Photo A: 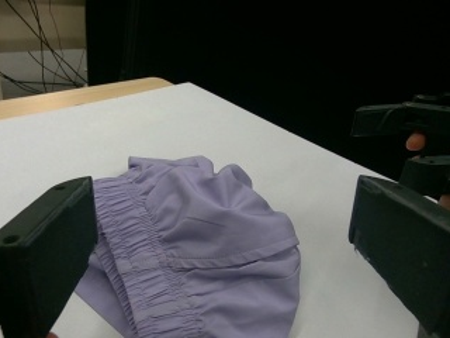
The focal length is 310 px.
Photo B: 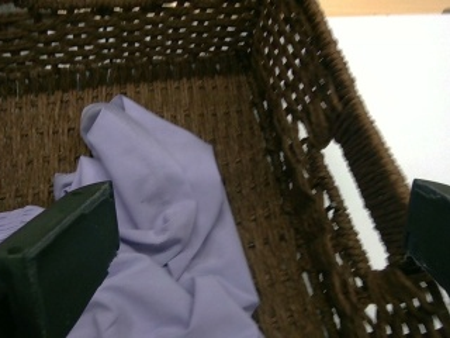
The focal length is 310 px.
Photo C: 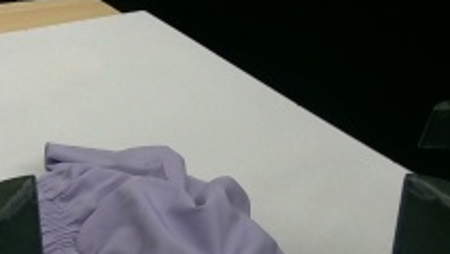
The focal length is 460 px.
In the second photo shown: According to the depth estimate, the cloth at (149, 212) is 7.7 in from the camera.
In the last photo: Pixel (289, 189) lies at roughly 16.3 in from the camera.
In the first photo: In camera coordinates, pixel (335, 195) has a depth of 17.3 in.
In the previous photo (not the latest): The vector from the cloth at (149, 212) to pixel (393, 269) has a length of 5.6 in.
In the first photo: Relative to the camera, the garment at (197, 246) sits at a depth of 8.4 in.
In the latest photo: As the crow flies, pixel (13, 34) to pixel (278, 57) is 29.4 in.
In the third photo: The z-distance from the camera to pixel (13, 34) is 18.3 in.
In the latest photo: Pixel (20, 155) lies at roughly 12.7 in from the camera.
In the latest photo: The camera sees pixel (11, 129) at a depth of 13.5 in.
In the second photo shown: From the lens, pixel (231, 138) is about 10.2 in away.
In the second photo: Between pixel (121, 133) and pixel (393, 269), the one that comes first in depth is pixel (393, 269).
